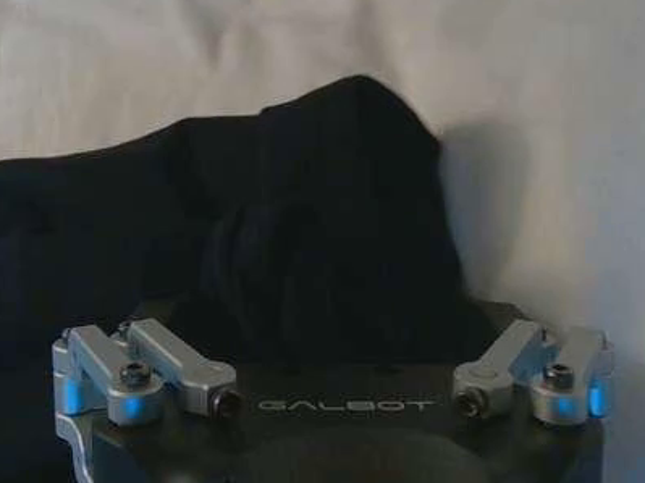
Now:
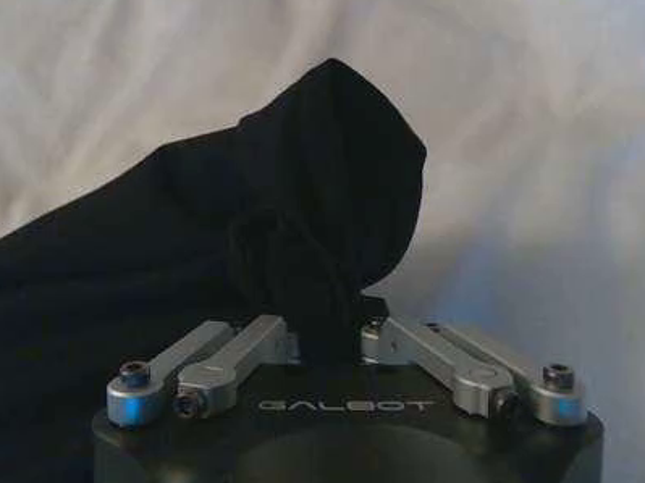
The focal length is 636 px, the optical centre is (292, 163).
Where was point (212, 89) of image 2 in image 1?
out of view
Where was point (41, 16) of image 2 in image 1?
out of view
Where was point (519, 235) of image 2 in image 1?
out of view
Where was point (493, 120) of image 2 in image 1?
out of view
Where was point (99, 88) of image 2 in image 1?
out of view
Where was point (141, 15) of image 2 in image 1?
out of view
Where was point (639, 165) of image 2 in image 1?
out of view
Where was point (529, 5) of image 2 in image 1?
out of view
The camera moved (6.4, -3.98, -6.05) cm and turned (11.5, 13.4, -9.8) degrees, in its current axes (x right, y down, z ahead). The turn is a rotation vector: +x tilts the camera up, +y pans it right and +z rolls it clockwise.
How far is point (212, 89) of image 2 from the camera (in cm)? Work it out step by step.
Match in image 1: out of view, so can't triangulate
Depth by eye ~ 43.2 cm
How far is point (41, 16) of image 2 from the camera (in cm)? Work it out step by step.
Match in image 1: out of view, so can't triangulate
Depth by eye ~ 56.5 cm
